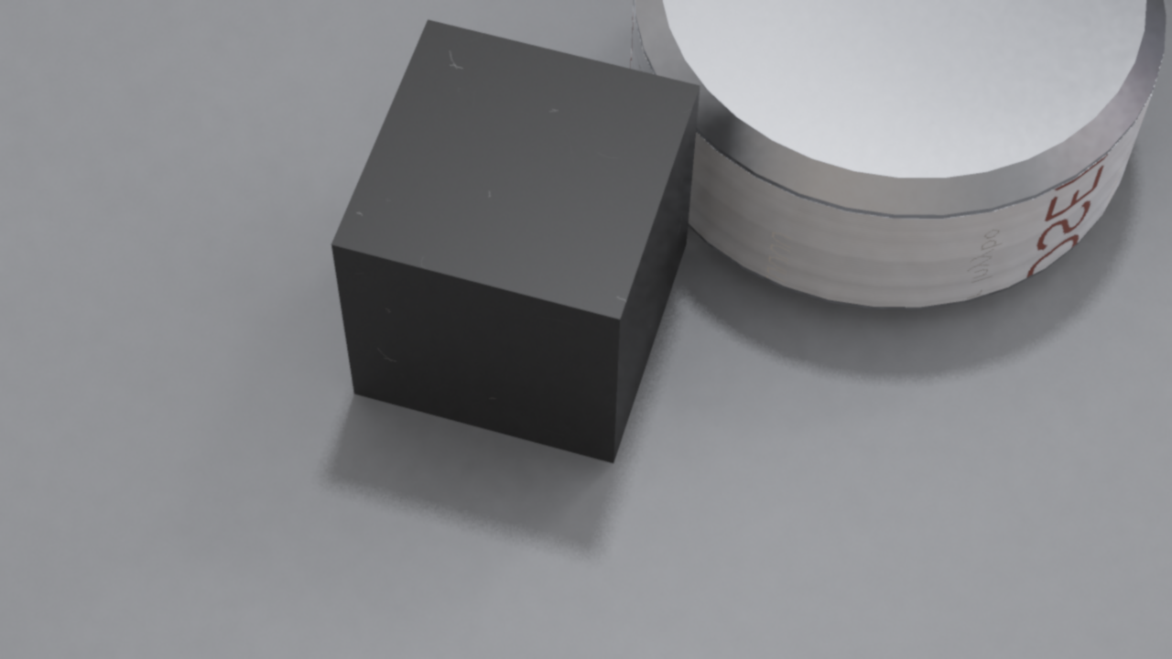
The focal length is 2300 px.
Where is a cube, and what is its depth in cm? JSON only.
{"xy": [516, 238], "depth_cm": 32.9}
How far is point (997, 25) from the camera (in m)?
0.360
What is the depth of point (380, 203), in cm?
33.2
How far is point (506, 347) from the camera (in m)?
0.338
